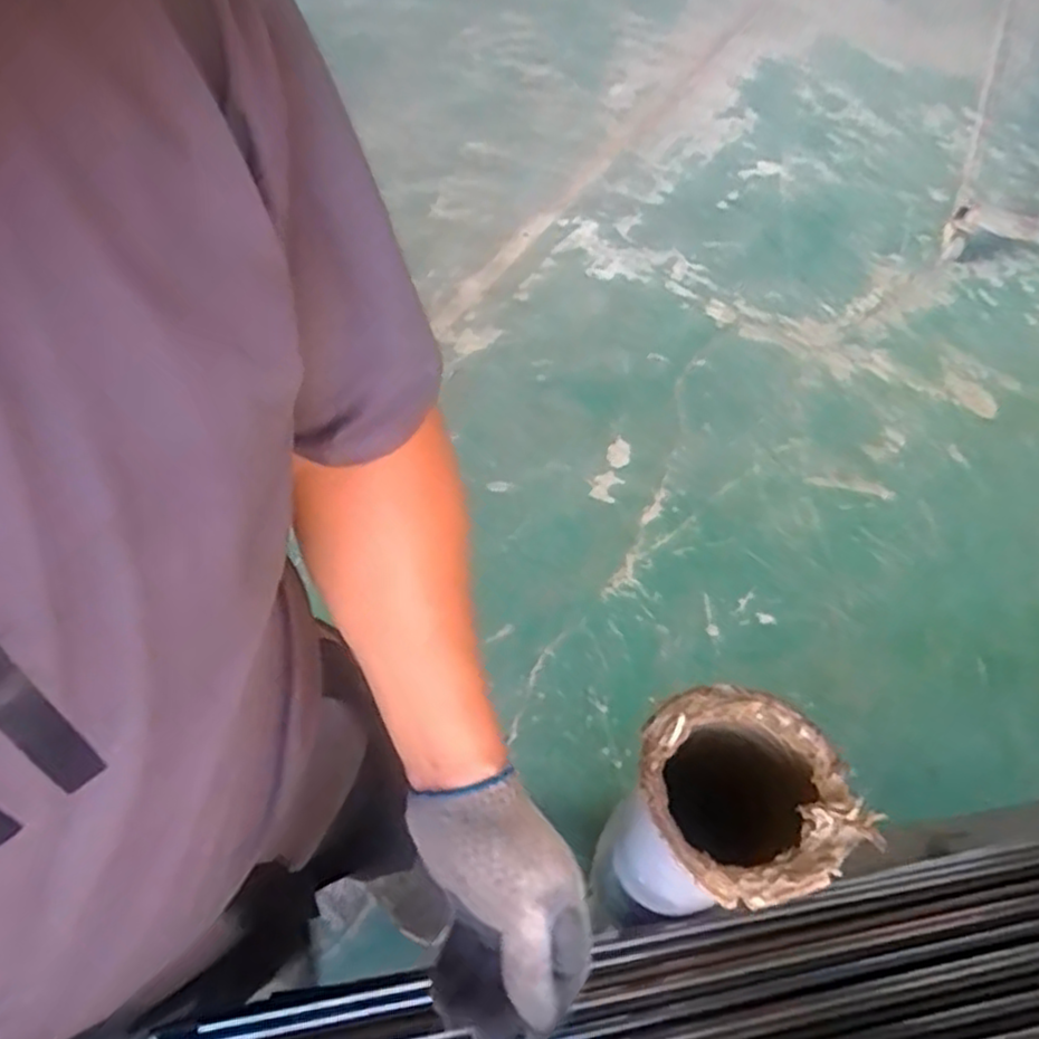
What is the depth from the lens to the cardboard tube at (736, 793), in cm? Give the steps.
Edge pixels: (597, 840), (884, 840)
Actual size across the line of sight ≈ 18.5 cm
Size in the image = 884 - 597 = 287 px
Focal length ≈ 780 px
Distance from the camera = focal length × actual size / size in the image = 780 × 18.5 / 287 = 50.3 cm
